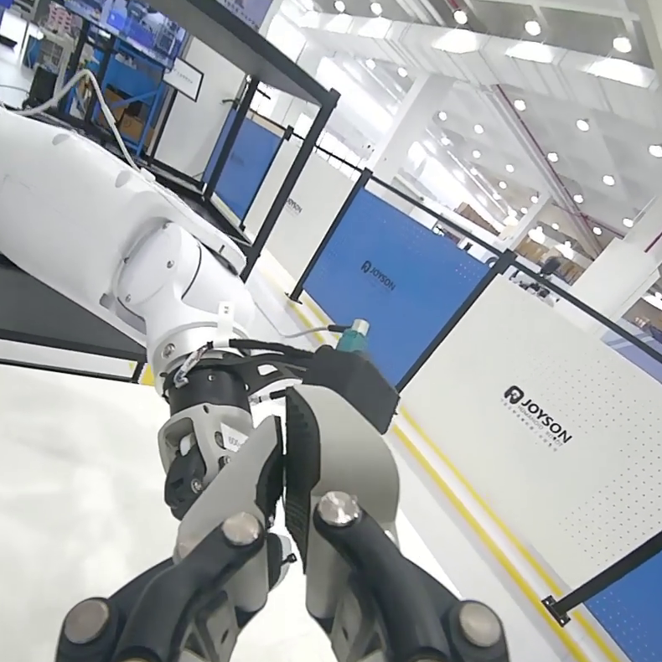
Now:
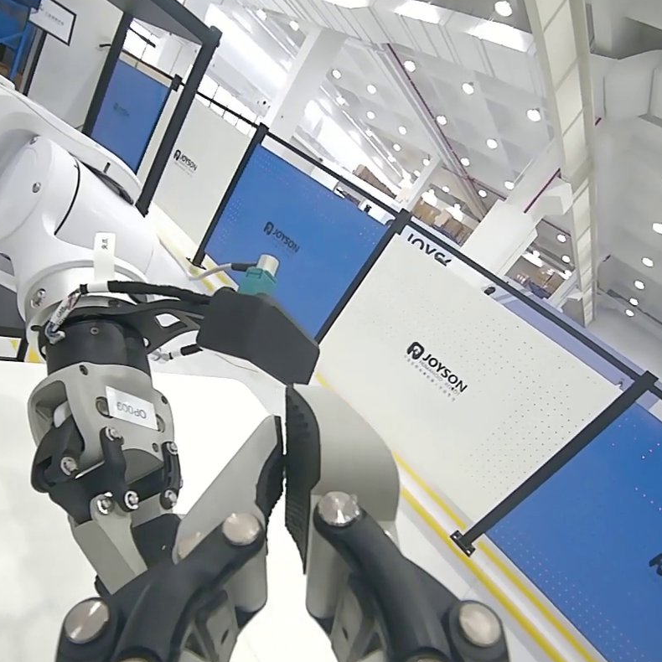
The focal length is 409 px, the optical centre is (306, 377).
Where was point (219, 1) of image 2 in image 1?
[331, 54]
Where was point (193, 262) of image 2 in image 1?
[290, 297]
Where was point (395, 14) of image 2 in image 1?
[506, 56]
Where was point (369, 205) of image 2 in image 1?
[469, 244]
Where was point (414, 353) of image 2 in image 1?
[512, 397]
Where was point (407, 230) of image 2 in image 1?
[511, 270]
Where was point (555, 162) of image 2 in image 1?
out of view
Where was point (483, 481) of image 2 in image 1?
[584, 545]
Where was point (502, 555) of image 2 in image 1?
[601, 630]
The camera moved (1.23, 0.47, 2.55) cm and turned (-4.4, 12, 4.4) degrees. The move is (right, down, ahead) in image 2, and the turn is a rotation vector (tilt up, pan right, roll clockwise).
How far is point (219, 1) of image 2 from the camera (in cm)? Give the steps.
In image 1: (331, 54)
Lens distortion: too large to triangulate
Estimated depth: about 380.8 cm
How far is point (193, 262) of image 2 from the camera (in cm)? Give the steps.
In image 1: (290, 297)
Lens distortion: small
With the camera's turn undone = (290, 297) rotated by (4.4, -12, -4.4) degrees = (193, 265)
Disparity in y = 265 - 262 = 3 px, too small to triangulate
Estimated depth: about 200.8 cm
